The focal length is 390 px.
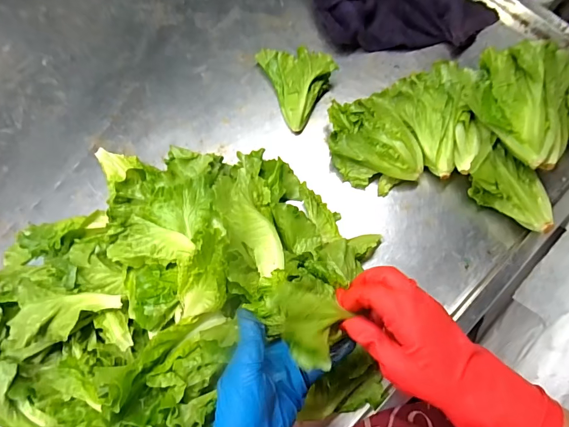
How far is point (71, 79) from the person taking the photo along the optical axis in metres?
0.56

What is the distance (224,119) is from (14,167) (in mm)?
286

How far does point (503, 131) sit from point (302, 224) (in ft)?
0.81

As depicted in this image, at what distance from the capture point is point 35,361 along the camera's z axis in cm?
41.9

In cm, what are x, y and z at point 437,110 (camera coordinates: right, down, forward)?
(18.9, -12.5, 47.4)

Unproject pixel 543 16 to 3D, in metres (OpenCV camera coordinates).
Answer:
(0.383, -0.290, 0.569)

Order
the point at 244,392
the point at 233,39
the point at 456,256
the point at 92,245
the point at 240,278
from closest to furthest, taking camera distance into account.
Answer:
the point at 244,392, the point at 240,278, the point at 92,245, the point at 456,256, the point at 233,39

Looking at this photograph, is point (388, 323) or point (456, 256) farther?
point (456, 256)

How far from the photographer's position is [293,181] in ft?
1.62

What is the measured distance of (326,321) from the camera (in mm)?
308

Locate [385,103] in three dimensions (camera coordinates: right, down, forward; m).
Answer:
(0.135, -0.145, 0.515)

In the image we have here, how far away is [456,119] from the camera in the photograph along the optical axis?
46.6 centimetres

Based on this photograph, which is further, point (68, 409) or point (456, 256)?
point (456, 256)

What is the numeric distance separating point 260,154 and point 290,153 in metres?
0.05

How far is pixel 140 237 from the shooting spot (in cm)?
40.8

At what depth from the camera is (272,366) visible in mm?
323

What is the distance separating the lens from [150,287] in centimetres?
39.1

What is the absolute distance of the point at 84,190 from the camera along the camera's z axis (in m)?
0.52

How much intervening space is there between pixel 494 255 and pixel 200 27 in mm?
512

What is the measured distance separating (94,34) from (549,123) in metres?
0.61

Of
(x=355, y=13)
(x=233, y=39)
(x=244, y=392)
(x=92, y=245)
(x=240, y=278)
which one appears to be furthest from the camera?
(x=233, y=39)

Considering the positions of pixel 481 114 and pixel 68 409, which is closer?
pixel 68 409

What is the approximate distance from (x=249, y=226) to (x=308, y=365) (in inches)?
6.89
